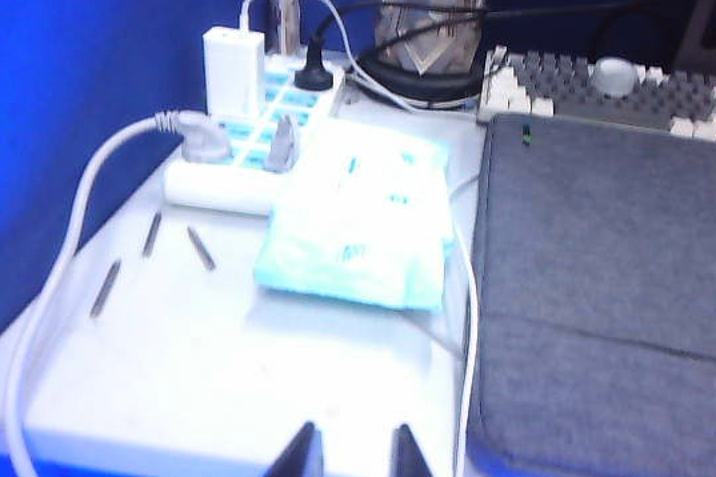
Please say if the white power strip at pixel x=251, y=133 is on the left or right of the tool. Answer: left
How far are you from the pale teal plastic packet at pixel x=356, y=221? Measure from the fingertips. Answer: 11.3 inches
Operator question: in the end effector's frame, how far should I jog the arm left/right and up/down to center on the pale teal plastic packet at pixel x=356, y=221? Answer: 1.2 inches left, 4.8 inches down
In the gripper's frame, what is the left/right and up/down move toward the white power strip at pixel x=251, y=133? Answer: 5.1 inches left, 4.8 inches down
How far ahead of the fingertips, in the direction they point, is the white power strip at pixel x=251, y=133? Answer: 15.5 inches
